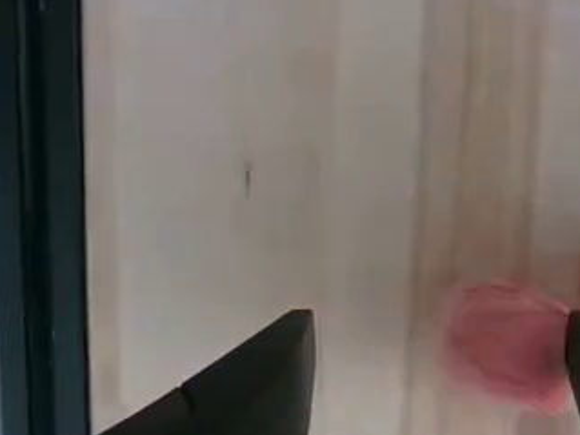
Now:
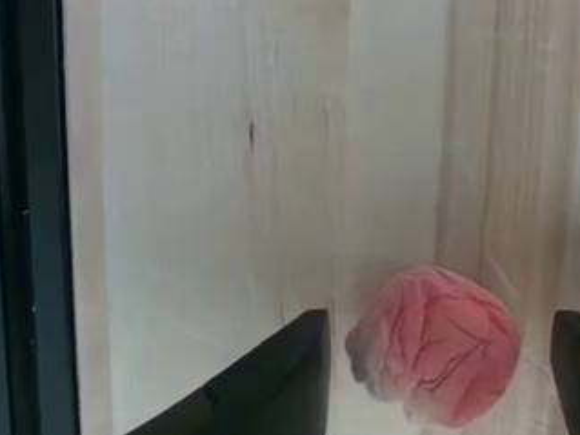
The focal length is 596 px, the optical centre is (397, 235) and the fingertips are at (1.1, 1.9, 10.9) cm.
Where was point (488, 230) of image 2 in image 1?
[458, 254]
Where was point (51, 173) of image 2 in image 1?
[70, 210]
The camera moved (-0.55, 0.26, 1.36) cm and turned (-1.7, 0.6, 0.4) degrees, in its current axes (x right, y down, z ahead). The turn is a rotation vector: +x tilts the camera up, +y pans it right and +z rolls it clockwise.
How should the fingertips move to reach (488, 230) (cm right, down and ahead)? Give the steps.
Same point in image 1: (458, 254)
Lens distortion: small
With the camera's turn undone = (458, 254) rotated by (1.7, -0.6, -0.4) degrees = (452, 236)
Parallax in x = 452 - 488 = -36 px
Pixels from centre = 452 - 397 = 55 px
Depth = (focal length × move right - pixels from centre × move ahead) / parallax = (596 × (-0.55) - 55 × 1.36) / (-36) = (-327.8 - 74.8) / (-36) = -402.6 / (-36) = 11.2 cm
Right of the camera = (x - centre x) × depth / focal length = (488 - 397) × 11.2 / 596 = 1.7 cm
Down from the camera = (y - centre y) × depth / focal length = (230 - 235) × 11.2 / 596 = -0.1 cm
Offset = (right, down, depth) - fingertips = (1.7, -0.1, 11.2) - (1.1, 1.9, 10.9) = (0.6, -2.0, 0.3) cm
Between the fingers? maybe
